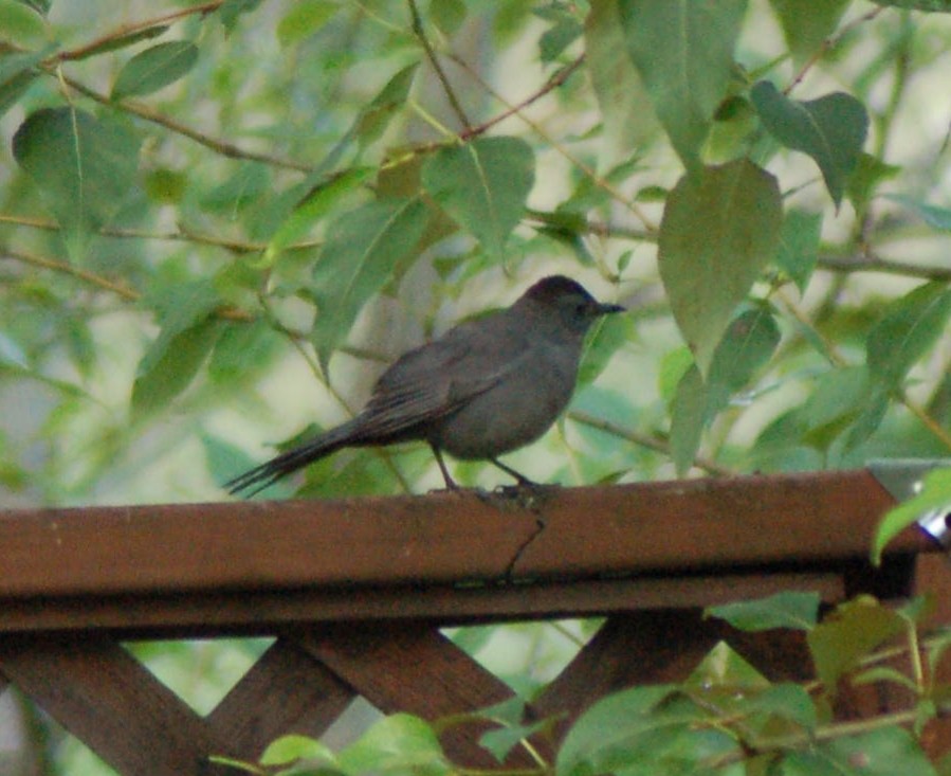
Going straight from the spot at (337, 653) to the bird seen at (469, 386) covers 41.0 centimeters.
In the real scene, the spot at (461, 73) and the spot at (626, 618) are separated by 82.2 centimeters, point to point.
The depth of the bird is 118.5 centimeters.
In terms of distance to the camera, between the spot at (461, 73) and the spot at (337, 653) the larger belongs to the spot at (461, 73).
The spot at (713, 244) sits 67.4 centimeters from the camera.
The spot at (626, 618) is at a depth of 79.2 centimeters.
